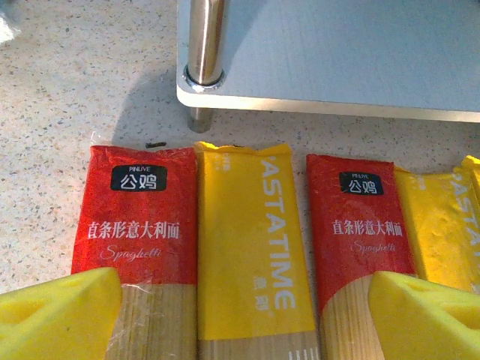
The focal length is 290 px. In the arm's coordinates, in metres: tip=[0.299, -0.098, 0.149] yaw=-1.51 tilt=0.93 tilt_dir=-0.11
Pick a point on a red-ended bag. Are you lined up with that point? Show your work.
Red-ended bag: pixel (361, 240)
Going straight down, the gripper lands at: (206, 301)
Offset right in the image ≈ 0.117 m
Offset up in the image ≈ 0.046 m
Image right, in the arm's axes = (cos(yaw), sin(yaw)) = (cos(-1.51), sin(-1.51)) = (0.061, -0.998)
Image up, in the arm's axes = (-sin(yaw), cos(yaw)) = (0.998, 0.061)
Move = offset right × image right + offset up × image up = 0.117 × (0.061, -0.998) + 0.046 × (0.998, 0.061) = (0.053, -0.114) m
Target = tip + move = (0.299, -0.098) + (0.053, -0.114) = (0.352, -0.212) m
Length of the move = √(0.053² + (-0.114)²) = 0.126 m
Lined up (within 0.02 m)? 0.126 ≥ 0.02, so no
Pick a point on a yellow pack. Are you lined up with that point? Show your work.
Yellow pack: pixel (253, 292)
Going straight down, the gripper lands at: (206, 301)
Offset right in the image ≈ 0.031 m
Offset up in the image ≈ 0.006 m
Image right, in the arm's axes = (cos(yaw), sin(yaw)) = (cos(-1.51), sin(-1.51)) = (0.061, -0.998)
Image up, in the arm's axes = (-sin(yaw), cos(yaw)) = (0.998, 0.061)
Move = offset right × image right + offset up × image up = 0.031 × (0.061, -0.998) + 0.006 × (0.998, 0.061) = (0.008, -0.031) m
Target = tip + move = (0.299, -0.098) + (0.008, -0.031) = (0.307, -0.129) m
Length of the move = √(0.008² + (-0.031)²) = 0.032 m
Lined up (within 0.02 m)? 0.032 ≥ 0.02, so no
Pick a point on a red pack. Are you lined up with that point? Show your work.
Red pack: pixel (137, 225)
Going straight down, the gripper lands at: (206, 301)
Offset right in the image ≈ -0.051 m
Offset up in the image ≈ 0.047 m
Image right, in the arm's axes = (cos(yaw), sin(yaw)) = (cos(-1.51), sin(-1.51)) = (0.061, -0.998)
Image up, in the arm's axes = (-sin(yaw), cos(yaw)) = (0.998, 0.061)
Move = offset right × image right + offset up × image up = -0.051 × (0.061, -0.998) + 0.047 × (0.998, 0.061) = (0.044, 0.054) m
Target = tip + move = (0.299, -0.098) + (0.044, 0.054) = (0.343, -0.044) m
Length of the move = √(0.044² + 0.054²) = 0.070 m
Lined up (within 0.02 m)? 0.070 ≥ 0.02, so no
